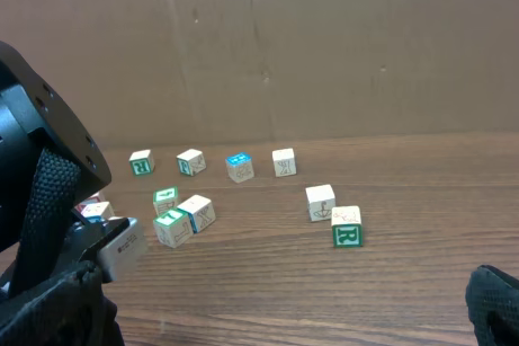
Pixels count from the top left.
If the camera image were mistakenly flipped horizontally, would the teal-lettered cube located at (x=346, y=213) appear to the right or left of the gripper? Left
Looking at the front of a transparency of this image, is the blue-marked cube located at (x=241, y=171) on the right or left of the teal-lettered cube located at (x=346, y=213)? Left
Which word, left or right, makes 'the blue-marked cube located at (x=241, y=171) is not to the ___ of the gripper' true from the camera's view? Right
